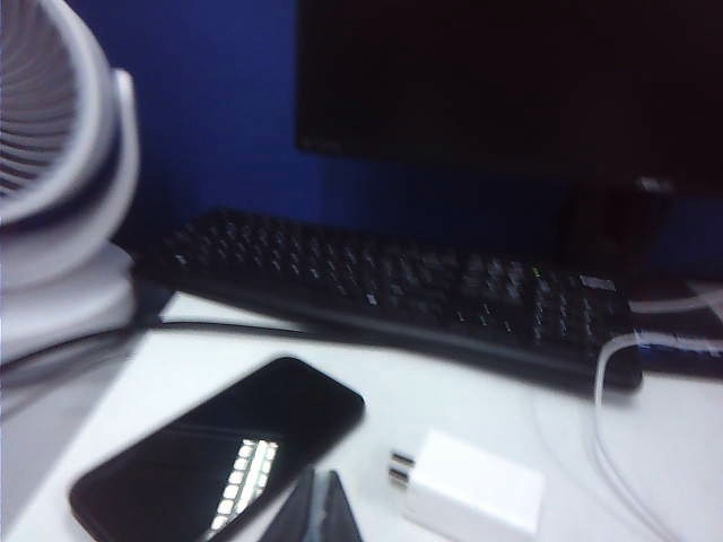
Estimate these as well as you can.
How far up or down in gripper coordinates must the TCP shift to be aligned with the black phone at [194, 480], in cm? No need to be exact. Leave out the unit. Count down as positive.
15

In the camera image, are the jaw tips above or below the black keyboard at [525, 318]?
below

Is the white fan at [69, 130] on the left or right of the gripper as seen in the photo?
left

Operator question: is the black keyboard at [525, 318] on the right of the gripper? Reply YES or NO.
YES

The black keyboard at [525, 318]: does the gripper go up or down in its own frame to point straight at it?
down

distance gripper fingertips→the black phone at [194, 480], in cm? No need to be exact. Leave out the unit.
22

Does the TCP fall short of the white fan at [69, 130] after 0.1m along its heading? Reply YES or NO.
YES

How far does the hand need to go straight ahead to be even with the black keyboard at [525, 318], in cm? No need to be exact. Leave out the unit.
29

